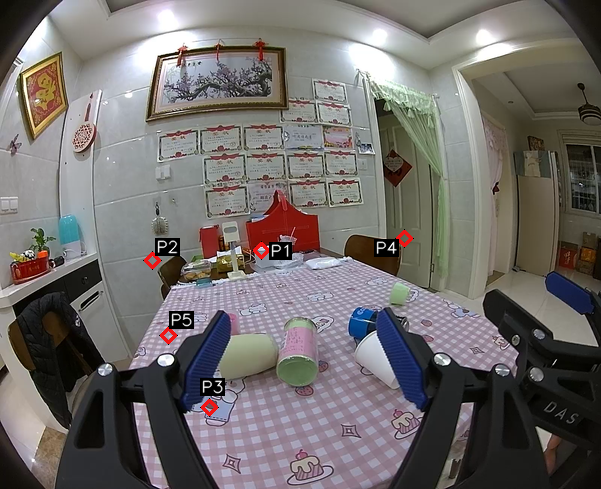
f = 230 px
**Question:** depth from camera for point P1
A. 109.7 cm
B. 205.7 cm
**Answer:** A

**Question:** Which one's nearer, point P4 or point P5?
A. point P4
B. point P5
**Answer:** B

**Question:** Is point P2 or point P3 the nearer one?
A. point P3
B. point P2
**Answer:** A

